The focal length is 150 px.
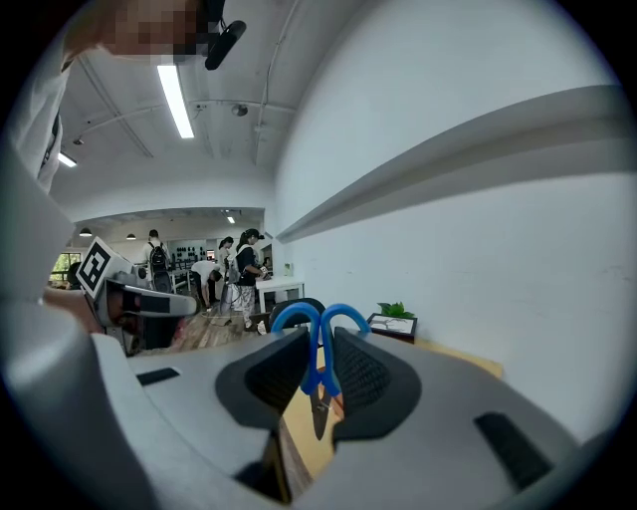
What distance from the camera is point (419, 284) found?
23.21 inches

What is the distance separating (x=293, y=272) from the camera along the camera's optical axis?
2514 millimetres

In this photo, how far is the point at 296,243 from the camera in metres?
2.266

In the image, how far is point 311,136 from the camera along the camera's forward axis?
3.903 ft

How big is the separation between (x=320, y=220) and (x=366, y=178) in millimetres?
818

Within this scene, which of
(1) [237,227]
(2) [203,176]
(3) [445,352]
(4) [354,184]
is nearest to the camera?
(3) [445,352]

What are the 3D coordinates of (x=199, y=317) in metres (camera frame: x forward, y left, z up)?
(2.414, 2.428, -1.249)

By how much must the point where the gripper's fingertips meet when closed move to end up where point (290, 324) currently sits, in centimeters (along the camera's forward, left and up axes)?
(94.4, 21.9, -46.2)

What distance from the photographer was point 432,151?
0.406 meters

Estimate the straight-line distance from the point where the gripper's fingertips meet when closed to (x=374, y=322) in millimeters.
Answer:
585

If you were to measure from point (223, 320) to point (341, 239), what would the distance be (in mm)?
2722

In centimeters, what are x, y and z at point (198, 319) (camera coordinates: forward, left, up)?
(231.6, 236.6, -124.5)

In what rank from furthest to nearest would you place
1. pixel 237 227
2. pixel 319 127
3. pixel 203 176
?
pixel 237 227, pixel 203 176, pixel 319 127

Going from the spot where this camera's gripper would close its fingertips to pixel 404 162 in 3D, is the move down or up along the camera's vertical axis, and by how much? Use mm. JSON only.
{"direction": "up", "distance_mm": 427}

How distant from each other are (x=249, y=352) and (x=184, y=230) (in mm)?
6226

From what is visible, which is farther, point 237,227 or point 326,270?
point 237,227

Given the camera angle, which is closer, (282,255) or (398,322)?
(398,322)

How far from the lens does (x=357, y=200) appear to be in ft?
3.066

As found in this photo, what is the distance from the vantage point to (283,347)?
77 mm

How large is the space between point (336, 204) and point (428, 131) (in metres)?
0.794

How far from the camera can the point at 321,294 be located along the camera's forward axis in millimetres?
1533

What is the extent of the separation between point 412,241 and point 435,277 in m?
0.185

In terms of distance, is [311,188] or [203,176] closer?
[311,188]

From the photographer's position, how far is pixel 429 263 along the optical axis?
0.544 metres

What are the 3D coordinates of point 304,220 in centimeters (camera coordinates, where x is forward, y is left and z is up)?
(165.5, 18.4, 38.7)

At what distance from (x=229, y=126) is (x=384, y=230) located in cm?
314.5

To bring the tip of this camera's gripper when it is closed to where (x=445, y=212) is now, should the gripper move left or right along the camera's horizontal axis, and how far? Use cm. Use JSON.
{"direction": "right", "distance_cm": 48.2}
